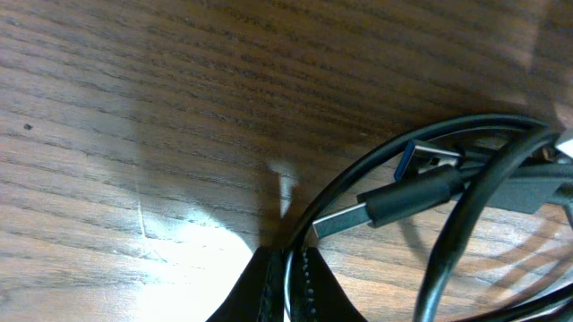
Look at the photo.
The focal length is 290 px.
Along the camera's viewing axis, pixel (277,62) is 7 cm out.
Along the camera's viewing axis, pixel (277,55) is 7 cm out.
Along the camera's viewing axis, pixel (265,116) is 7 cm out.
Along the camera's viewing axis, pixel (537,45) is 7 cm out.
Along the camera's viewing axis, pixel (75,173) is 8 cm out.
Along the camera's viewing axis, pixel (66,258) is 9 cm out.
